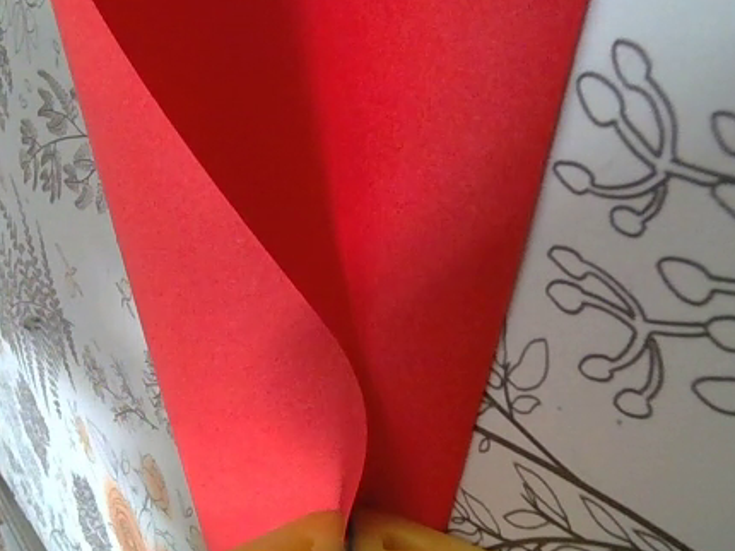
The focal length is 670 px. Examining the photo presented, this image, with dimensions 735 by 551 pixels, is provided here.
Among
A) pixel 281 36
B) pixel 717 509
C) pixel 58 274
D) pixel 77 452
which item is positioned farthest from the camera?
pixel 77 452

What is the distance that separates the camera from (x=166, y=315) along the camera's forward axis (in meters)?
0.11

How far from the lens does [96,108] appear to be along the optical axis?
102mm

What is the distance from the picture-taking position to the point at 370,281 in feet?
0.25

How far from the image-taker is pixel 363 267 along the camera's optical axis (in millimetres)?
76

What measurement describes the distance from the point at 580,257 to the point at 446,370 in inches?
0.83

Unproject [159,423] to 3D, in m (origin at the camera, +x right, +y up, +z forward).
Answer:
(-0.051, -0.037, 0.162)

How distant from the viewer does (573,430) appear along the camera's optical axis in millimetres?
63

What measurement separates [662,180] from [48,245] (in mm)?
200

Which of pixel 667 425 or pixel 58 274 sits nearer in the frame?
pixel 667 425

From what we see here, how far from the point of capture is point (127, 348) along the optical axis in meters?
0.17

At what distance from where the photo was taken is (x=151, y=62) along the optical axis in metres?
0.08

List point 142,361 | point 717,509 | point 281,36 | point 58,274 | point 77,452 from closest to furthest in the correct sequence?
point 717,509
point 281,36
point 142,361
point 58,274
point 77,452

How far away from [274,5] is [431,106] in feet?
0.08

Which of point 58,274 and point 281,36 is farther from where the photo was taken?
point 58,274

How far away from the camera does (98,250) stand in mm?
167

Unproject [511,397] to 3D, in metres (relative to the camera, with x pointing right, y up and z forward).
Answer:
(0.015, -0.012, 0.068)

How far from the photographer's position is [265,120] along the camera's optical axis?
0.08 m

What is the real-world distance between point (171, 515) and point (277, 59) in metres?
0.14

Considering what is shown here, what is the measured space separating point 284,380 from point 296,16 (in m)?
0.05

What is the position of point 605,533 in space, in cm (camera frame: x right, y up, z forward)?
(2.2, -2.4, 6.3)

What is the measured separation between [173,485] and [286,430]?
0.276 feet

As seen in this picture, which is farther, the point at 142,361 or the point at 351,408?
the point at 142,361
